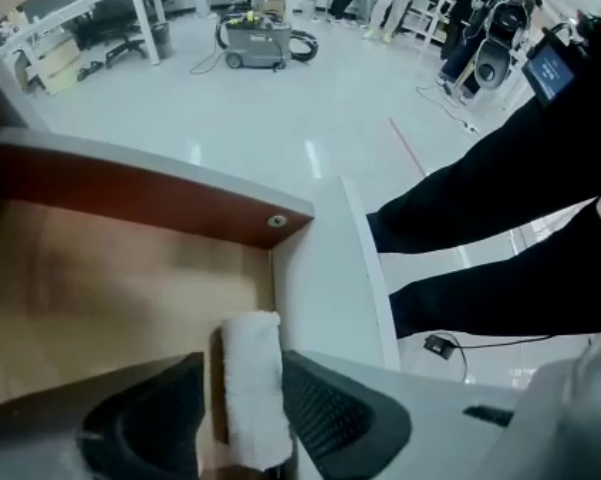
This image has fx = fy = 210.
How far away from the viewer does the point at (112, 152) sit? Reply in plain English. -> 7 centimetres from the camera.
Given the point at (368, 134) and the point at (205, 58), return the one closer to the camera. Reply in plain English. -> The point at (368, 134) is in front.
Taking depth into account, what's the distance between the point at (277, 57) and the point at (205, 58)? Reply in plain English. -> The distance is about 68 centimetres.
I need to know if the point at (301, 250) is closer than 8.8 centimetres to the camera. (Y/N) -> N
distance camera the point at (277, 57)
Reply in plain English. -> Approximately 132 centimetres.
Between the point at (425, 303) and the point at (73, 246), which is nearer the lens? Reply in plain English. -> The point at (73, 246).
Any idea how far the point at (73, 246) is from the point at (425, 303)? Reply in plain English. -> I'd say 67 centimetres.
